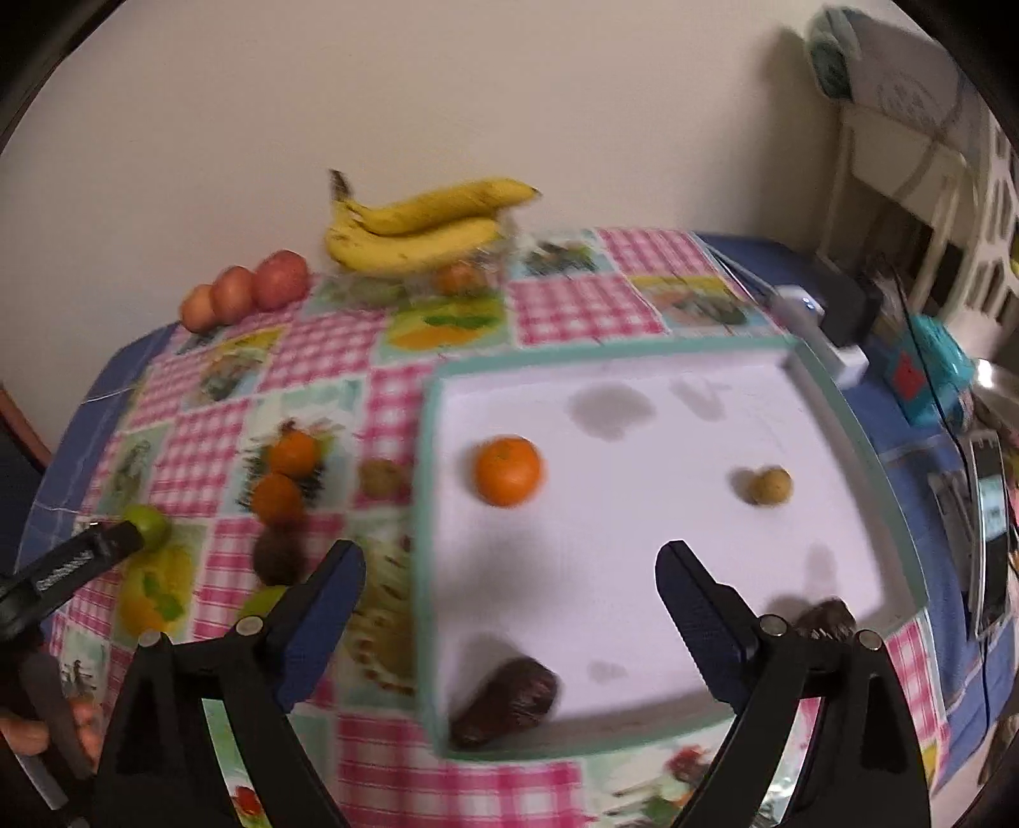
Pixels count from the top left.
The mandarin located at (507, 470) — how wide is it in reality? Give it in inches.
About 1.6 inches
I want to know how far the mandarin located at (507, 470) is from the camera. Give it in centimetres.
About 20.2 centimetres
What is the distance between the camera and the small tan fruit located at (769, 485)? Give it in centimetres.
About 18.8 centimetres
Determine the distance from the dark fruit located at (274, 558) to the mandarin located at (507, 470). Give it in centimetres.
About 14.5 centimetres
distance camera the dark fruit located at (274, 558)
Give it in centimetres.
About 18.9 centimetres
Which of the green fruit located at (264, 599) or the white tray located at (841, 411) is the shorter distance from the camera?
The green fruit
